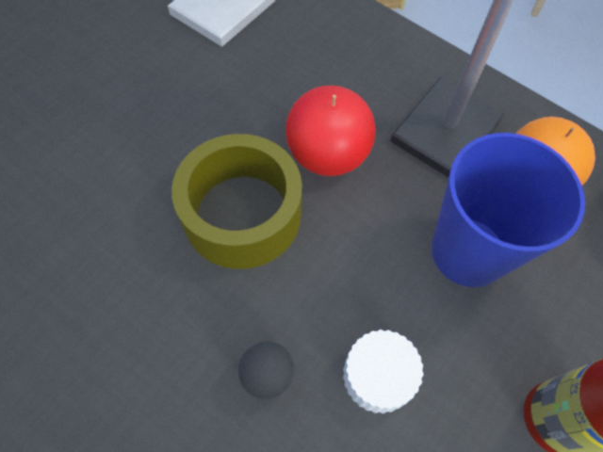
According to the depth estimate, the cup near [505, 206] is 41.4 cm from the camera.
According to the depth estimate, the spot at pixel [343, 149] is 41.4 cm from the camera.
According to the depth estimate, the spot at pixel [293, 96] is 50.7 cm from the camera.
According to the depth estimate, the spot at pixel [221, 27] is 52.4 cm from the camera.
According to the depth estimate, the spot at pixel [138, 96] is 50.3 cm from the camera.
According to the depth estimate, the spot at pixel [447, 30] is 179.5 cm from the camera.
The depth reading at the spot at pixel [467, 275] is 39.5 cm.
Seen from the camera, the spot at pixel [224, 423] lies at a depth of 37.5 cm.
